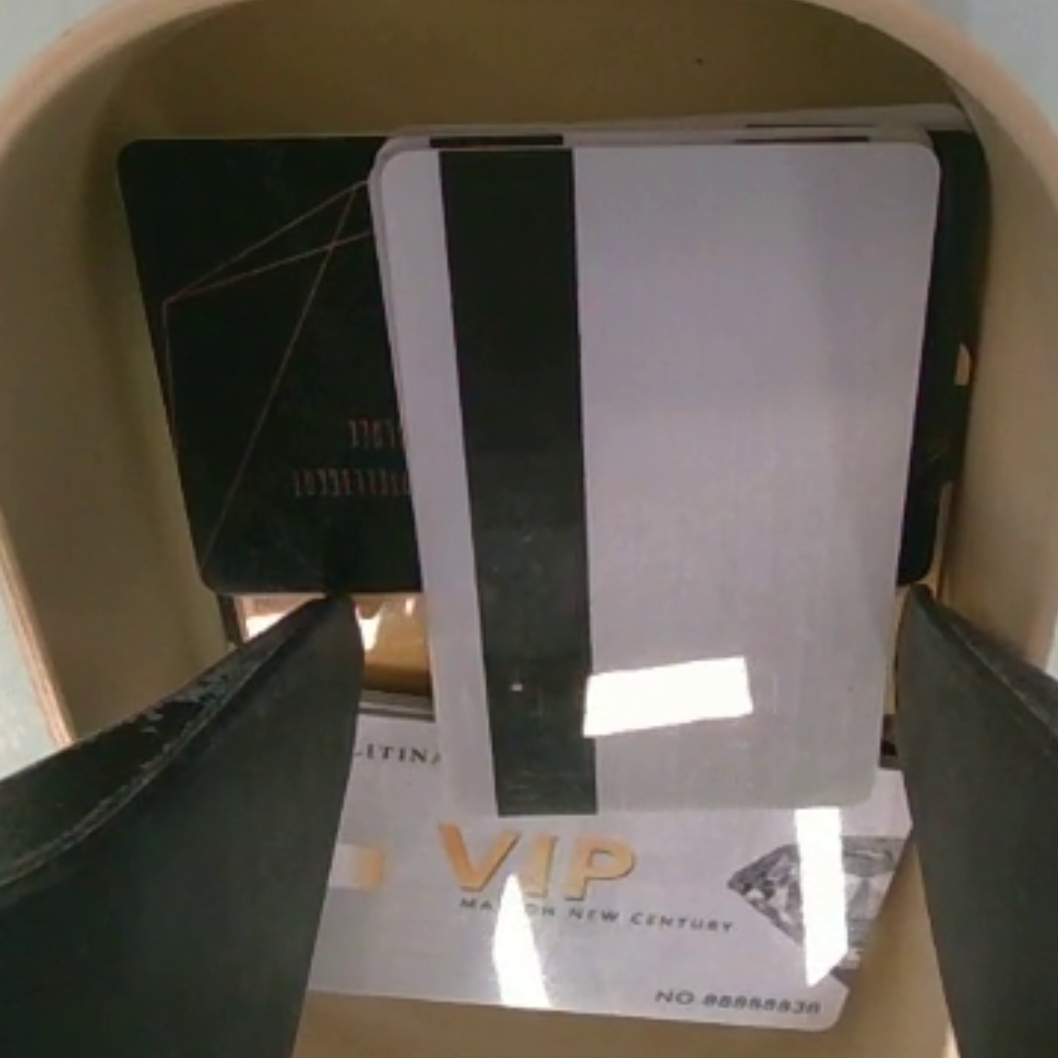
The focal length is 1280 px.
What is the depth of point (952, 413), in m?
0.140
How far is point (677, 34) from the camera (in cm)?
13.2
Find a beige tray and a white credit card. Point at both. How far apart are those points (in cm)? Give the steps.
Beige tray: pixel (342, 40), depth ≈ 13.0 cm
White credit card: pixel (656, 291), depth ≈ 12.9 cm
Gap across the image ≈ 4.1 cm
Depth gap = 13.0 - 12.9 = 0.1 cm
Total distance = √(gap across the image² + depth gap²) = √(4.1² + 0.1²) = 4.1 cm
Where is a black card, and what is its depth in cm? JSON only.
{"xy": [244, 208], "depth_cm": 12.6}
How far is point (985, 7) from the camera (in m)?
0.136
